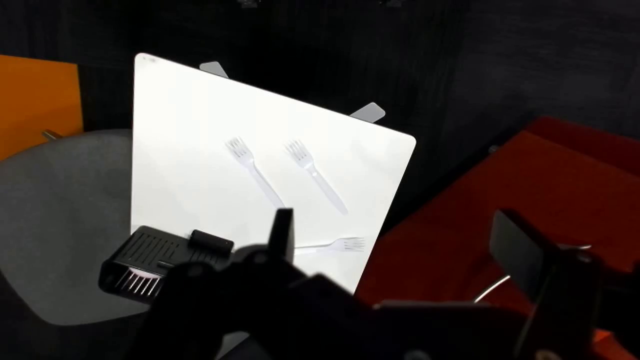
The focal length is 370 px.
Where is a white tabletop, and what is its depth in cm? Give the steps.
Location: (175, 150)
Edge pixels: (133, 140), (384, 218)
Apparent span = sqrt((384 - 133)^2 + (218 - 140)^2) = 263 px
Real span ≈ 43.3 cm
Distance = focal length * real span / apparent span = 370 * 43.3 / 263 = 60.9 cm
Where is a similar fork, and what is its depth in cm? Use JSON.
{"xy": [328, 190], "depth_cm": 62.7}
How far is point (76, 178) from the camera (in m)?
0.868
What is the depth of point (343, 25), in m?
1.150
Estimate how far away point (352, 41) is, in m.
1.167
